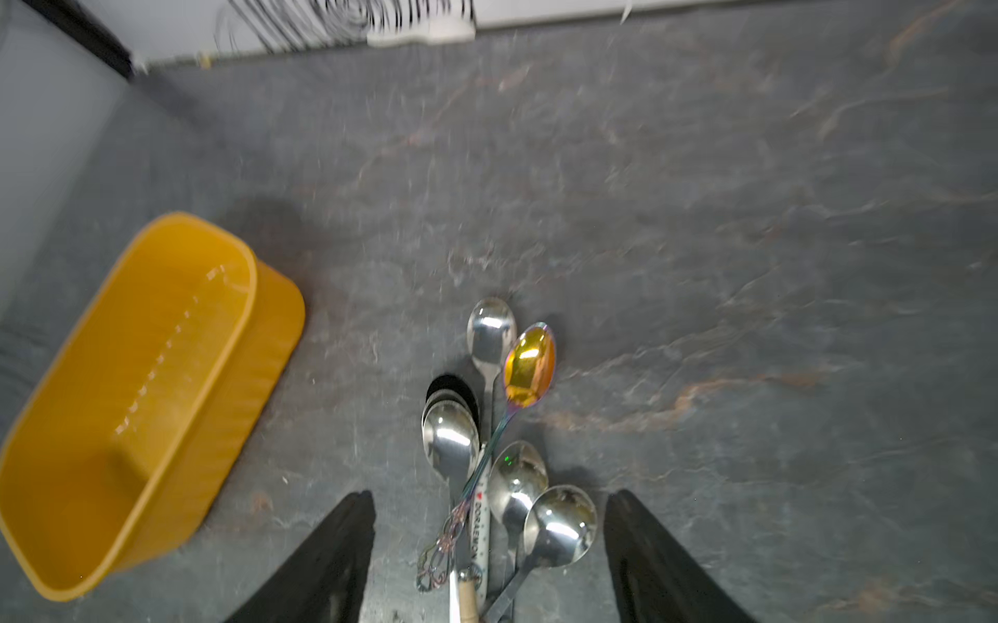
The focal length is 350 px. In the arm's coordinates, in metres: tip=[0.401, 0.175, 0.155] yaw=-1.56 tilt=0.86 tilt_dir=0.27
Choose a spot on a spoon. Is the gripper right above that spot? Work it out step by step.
Spoon: pixel (559, 528)
Where the gripper would land: (553, 476)
Error right in the image ≈ 0.004 m
Error up in the image ≈ -0.025 m
Image right, in the arm's axes = (cos(yaw), sin(yaw)) = (cos(-1.56), sin(-1.56)) = (0.011, -1.000)
Image up, in the arm's axes = (-sin(yaw), cos(yaw)) = (1.000, 0.011)
Move = error right × image right + error up × image up = 0.004 × (0.011, -1.000) + (-0.025) × (1.000, 0.011) = (-0.025, -0.004) m
Target = tip + move = (0.401, 0.175) + (-0.025, -0.004) = (0.376, 0.171) m
Length of the move = √((-0.025)² + (-0.004)²) = 0.025 m
Lined up (within 0.02 m)? 0.025 ≥ 0.02, so no
